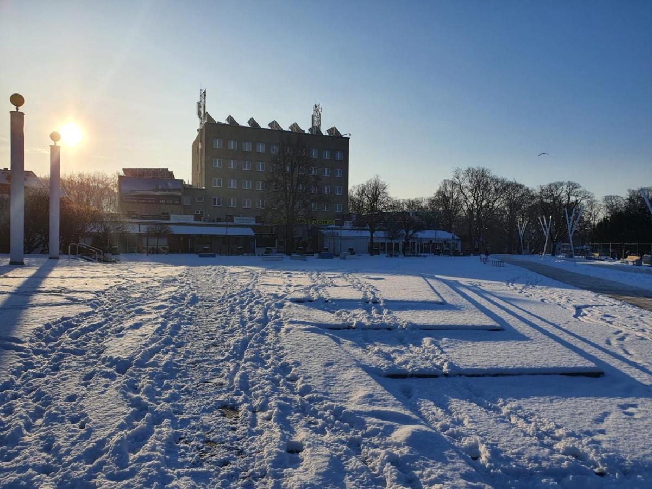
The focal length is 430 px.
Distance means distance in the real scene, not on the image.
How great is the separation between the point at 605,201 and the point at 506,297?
77.4 metres

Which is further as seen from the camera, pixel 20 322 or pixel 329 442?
pixel 20 322

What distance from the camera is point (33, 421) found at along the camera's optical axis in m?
4.30

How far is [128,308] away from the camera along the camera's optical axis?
1028cm

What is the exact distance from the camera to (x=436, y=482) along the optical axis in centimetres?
350

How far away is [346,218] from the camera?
63219 mm

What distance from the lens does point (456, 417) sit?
16.2 feet

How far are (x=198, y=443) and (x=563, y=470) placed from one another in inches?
132

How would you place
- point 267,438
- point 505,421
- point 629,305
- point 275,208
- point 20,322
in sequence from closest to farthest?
point 267,438 < point 505,421 < point 20,322 < point 629,305 < point 275,208

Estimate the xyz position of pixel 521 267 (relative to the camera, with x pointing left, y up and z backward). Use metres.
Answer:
(-14.22, -1.64, -31.19)

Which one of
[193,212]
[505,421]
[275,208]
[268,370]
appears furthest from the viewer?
[193,212]

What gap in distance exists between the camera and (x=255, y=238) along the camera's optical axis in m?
52.2

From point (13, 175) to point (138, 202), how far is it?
124 ft

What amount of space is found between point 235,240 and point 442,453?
49.9 m

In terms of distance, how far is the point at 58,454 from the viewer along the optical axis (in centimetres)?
368

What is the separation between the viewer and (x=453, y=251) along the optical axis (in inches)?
2462

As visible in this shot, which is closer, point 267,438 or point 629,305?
point 267,438

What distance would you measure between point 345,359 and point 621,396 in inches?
152

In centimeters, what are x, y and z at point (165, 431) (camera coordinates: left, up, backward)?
(156, -182, -418)

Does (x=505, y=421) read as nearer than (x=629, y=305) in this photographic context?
Yes

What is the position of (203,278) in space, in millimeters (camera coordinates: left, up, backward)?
(5130, -1422, -17984)

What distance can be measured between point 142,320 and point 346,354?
15.0 ft

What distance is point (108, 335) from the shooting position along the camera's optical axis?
7.71 m
